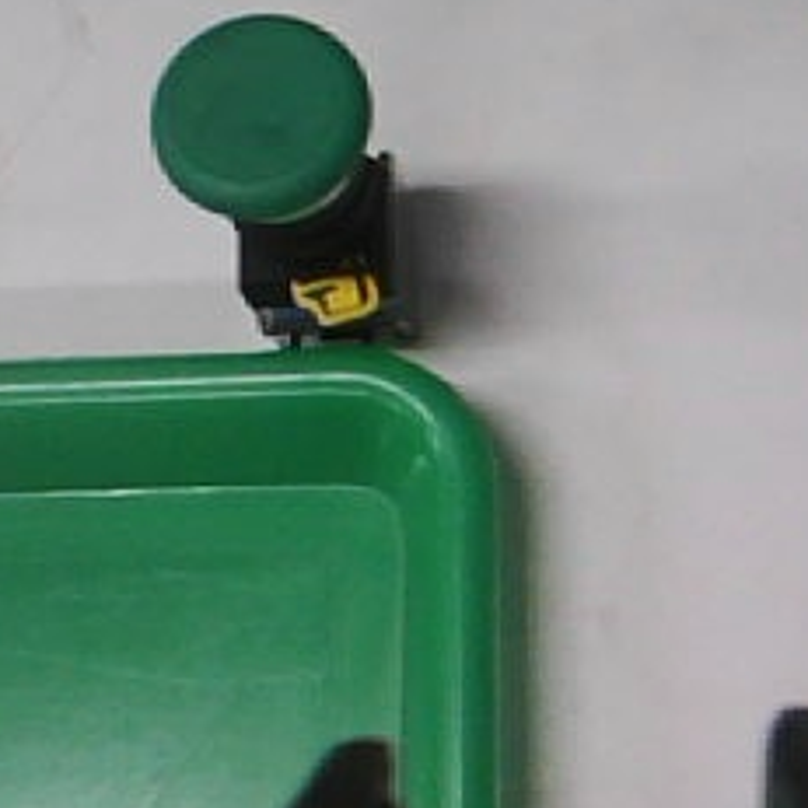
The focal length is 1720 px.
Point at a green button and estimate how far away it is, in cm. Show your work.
Position in the image: (264, 110)
Opposite edges: (152, 118), (369, 118)
Span in pixels = 369 − 152 = 217 px
Physical span ≈ 3.7 cm
Distance from the camera = focal length × physical span / span in pixels = 1720 × 3.7 / 217 = 29.3 cm
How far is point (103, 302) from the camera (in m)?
0.367
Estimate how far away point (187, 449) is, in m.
0.343
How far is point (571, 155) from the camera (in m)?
0.374
